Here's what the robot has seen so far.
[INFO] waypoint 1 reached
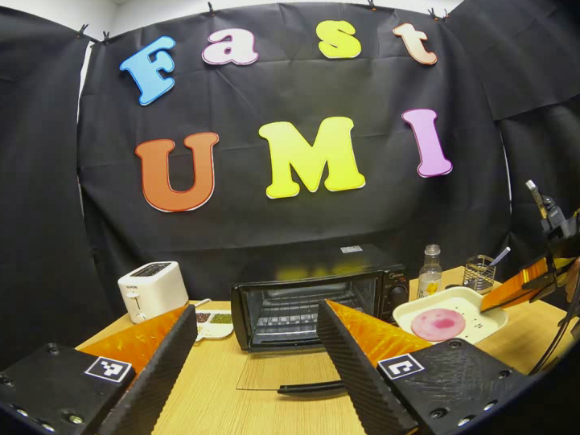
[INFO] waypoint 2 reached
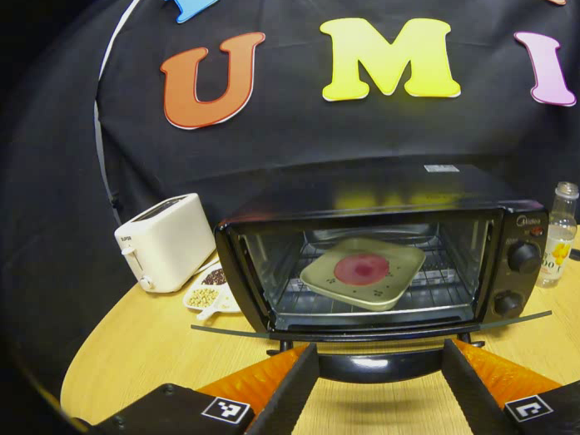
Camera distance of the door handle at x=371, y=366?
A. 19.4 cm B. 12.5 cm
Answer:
B
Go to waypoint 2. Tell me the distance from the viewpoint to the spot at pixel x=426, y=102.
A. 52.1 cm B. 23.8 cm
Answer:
A
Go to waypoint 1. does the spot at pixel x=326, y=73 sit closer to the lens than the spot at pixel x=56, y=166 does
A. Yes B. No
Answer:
B
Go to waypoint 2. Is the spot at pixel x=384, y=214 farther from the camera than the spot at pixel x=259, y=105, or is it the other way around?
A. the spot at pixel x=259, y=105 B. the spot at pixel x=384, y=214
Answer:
A
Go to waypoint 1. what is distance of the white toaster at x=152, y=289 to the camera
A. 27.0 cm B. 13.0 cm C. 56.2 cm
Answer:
C
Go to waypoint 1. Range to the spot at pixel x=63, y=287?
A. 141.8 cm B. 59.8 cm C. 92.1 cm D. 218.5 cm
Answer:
B
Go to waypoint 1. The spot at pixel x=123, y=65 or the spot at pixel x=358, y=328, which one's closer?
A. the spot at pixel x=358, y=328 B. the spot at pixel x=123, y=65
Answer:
A
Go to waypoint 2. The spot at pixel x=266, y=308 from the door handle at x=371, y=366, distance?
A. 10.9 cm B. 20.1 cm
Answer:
B
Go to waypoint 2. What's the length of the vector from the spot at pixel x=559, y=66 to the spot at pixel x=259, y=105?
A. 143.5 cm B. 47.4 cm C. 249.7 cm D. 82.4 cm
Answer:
D
